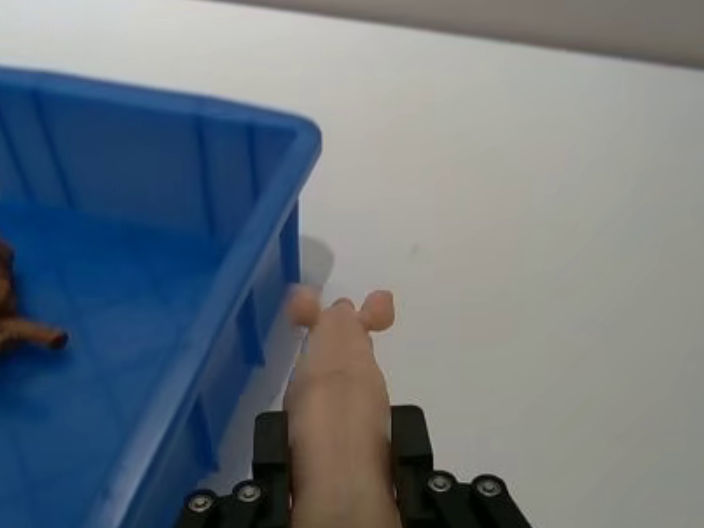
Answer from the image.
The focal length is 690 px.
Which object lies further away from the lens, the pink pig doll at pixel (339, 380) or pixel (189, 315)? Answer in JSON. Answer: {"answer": "pixel (189, 315)"}
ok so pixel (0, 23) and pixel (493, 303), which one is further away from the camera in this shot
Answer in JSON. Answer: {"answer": "pixel (0, 23)"}
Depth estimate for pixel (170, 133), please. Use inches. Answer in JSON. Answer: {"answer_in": 11.1}
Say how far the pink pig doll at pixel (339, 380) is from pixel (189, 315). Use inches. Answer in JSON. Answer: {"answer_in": 5.3}
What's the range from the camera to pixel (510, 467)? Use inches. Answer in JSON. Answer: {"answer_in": 9.9}
